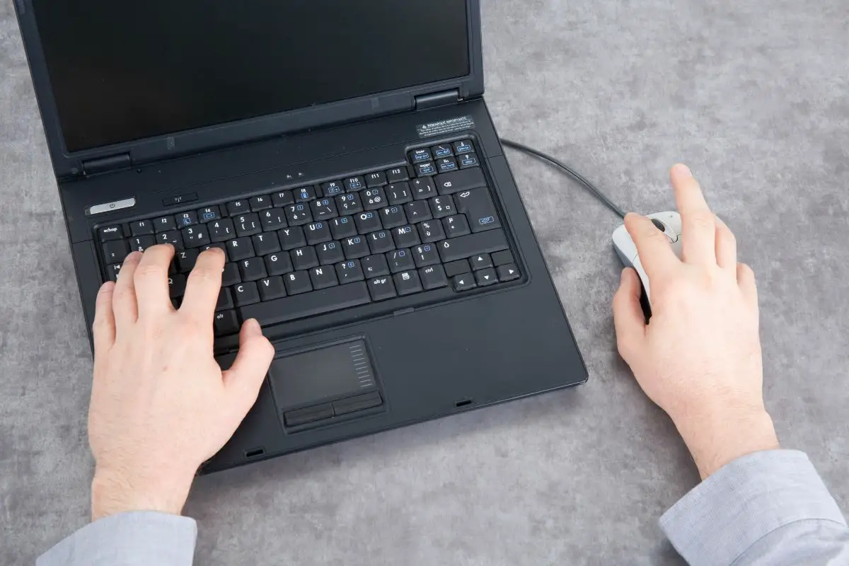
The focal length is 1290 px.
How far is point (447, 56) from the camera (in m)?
0.949
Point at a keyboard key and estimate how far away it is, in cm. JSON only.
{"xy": [308, 303], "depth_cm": 89.3}
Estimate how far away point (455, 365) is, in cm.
88.3
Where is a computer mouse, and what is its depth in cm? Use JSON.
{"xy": [631, 249], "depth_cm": 93.8}
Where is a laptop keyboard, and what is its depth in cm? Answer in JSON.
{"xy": [338, 242], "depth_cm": 91.3}
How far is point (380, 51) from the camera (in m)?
0.936
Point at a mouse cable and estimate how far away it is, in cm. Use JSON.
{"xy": [569, 171], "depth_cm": 100.5}
